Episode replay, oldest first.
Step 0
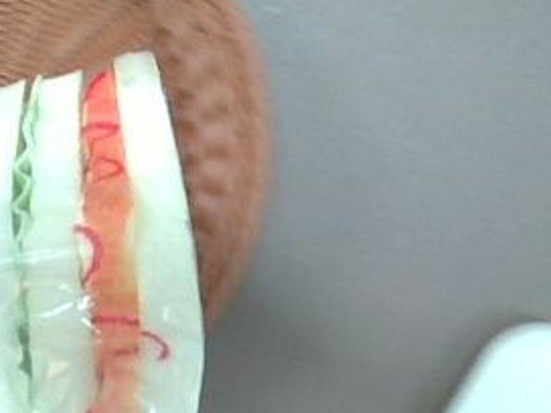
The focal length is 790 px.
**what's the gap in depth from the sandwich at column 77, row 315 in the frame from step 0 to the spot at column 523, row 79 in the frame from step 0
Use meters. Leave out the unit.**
0.290

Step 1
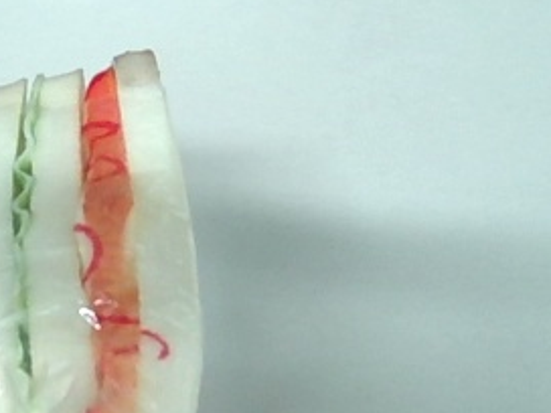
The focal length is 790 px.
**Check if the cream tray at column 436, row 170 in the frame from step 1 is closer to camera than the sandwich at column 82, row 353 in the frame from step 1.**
No

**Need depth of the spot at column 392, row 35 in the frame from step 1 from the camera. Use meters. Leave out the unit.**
0.364

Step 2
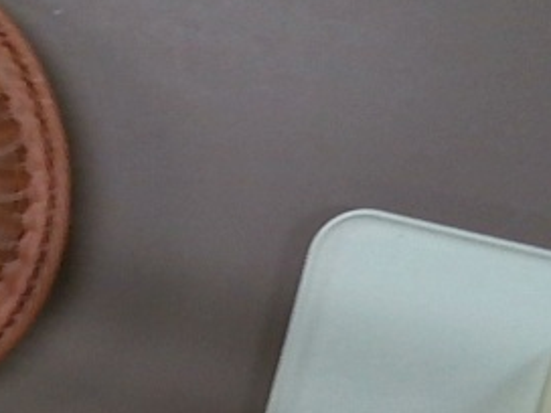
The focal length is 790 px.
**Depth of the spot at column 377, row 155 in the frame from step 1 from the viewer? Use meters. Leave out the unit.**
0.374

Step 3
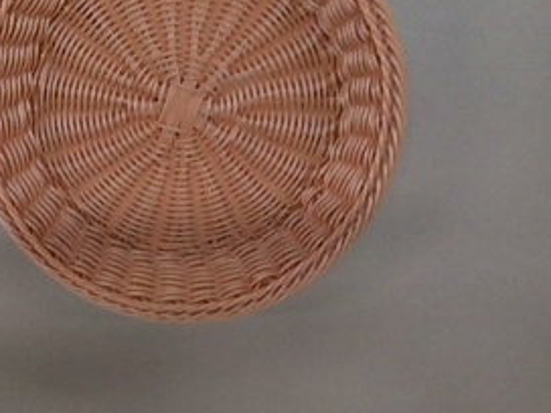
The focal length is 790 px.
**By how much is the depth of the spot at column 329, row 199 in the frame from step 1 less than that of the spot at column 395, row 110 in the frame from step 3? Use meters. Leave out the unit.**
0.158

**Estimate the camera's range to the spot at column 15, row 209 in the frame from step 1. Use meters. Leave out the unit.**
0.149

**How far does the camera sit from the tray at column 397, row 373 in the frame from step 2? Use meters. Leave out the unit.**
0.513

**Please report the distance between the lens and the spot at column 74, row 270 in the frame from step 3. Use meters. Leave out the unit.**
0.547

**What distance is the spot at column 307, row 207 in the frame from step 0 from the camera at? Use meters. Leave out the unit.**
0.435

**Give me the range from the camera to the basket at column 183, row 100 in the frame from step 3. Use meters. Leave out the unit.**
0.565

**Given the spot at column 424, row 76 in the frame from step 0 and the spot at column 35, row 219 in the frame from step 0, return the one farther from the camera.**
spot at column 424, row 76 in the frame from step 0

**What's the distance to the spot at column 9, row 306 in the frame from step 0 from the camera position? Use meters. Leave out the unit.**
0.146

